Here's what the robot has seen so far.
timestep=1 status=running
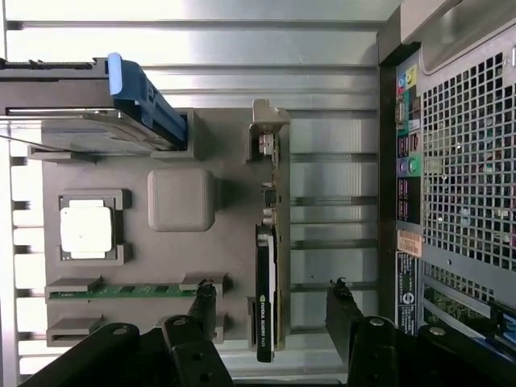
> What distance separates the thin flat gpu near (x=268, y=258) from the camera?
About 21 centimetres.
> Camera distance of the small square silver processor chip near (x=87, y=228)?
About 26 centimetres.
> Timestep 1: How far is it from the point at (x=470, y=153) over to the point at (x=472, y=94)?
About 3 centimetres.
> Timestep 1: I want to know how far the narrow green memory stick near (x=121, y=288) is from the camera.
About 27 centimetres.
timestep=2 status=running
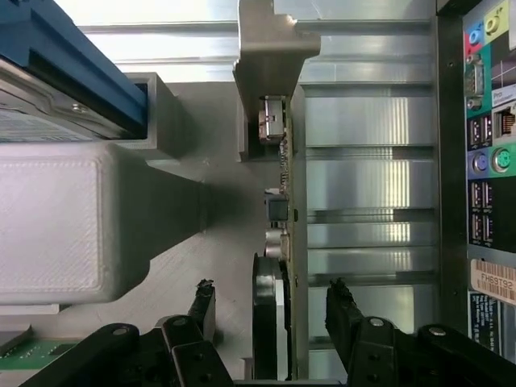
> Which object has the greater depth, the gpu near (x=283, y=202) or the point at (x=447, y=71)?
The point at (x=447, y=71).
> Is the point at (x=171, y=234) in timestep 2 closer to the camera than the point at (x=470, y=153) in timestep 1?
Yep.
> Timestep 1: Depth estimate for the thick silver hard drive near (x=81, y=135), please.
About 18 centimetres.
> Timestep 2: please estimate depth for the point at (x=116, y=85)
About 13 centimetres.
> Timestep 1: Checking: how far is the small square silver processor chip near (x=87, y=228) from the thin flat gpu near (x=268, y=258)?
About 16 centimetres.
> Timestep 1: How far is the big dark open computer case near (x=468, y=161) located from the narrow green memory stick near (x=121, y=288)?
About 27 centimetres.
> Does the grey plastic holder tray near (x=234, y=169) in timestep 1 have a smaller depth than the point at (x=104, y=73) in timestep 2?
Nope.
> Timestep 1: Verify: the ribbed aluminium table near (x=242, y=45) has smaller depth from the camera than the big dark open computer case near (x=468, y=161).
Nope.
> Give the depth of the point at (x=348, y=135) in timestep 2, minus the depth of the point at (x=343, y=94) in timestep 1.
-9 centimetres.
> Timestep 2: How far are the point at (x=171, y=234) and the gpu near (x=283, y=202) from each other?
About 4 centimetres.
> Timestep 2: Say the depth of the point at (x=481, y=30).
About 17 centimetres.
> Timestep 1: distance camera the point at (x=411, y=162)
About 25 centimetres.
